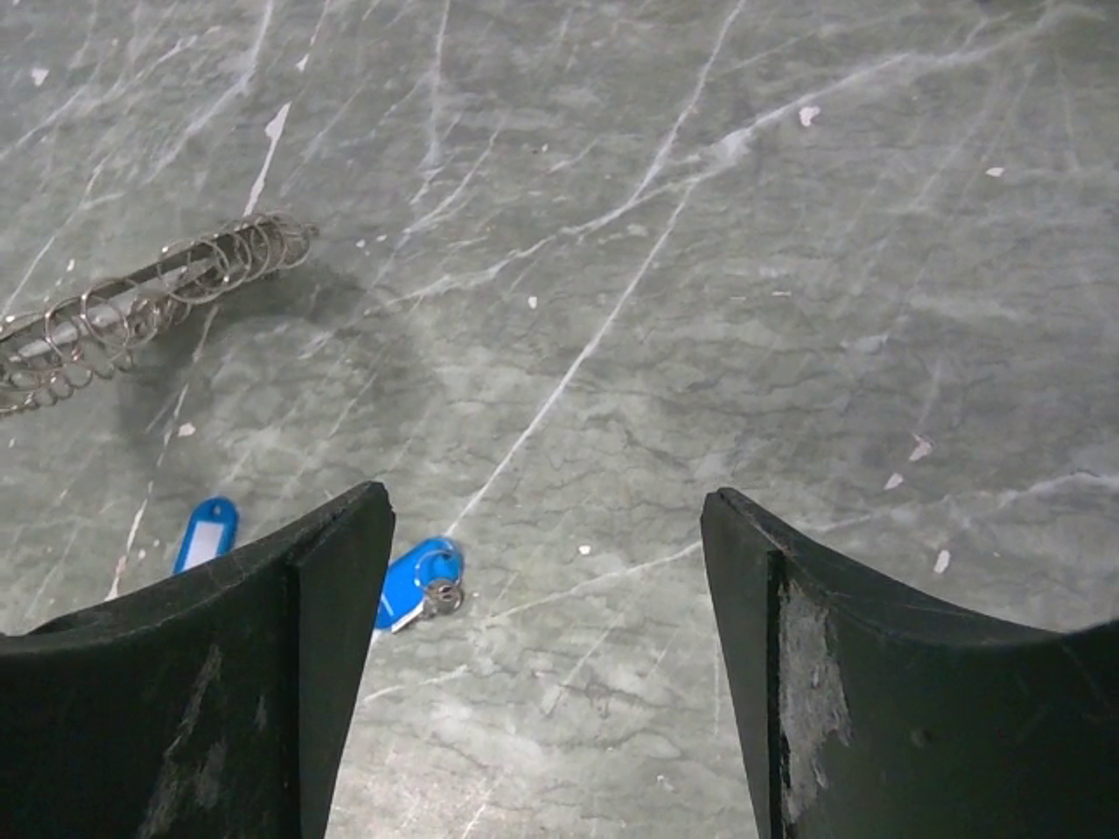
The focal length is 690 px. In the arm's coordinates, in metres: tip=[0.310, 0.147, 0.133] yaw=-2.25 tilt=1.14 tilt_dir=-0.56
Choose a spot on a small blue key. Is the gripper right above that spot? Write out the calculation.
Small blue key: pixel (422, 589)
Spot straight below the gripper: (643, 532)
Gap right in the image ≈ -0.088 m
Gap up in the image ≈ -0.023 m
Image right, in the arm's axes = (cos(yaw), sin(yaw)) = (cos(-2.25), sin(-2.25)) = (-0.628, -0.778)
Image up, in the arm's axes = (-sin(yaw), cos(yaw)) = (0.778, -0.628)
Move = gap right × image right + gap up × image up = -0.088 × (-0.628, -0.778) + (-0.023) × (0.778, -0.628) = (0.037, 0.083) m
Target = tip + move = (0.310, 0.147) + (0.037, 0.083) = (0.347, 0.230) m
Length of the move = √(0.037² + 0.083²) = 0.091 m
Lined up (within 0.02 m)? 0.091 ≥ 0.02, so no
